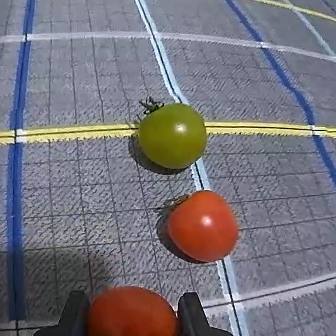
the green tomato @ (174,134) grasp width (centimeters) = 3.8
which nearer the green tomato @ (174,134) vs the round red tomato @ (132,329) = round red tomato
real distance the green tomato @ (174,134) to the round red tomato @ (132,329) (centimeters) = 10.2
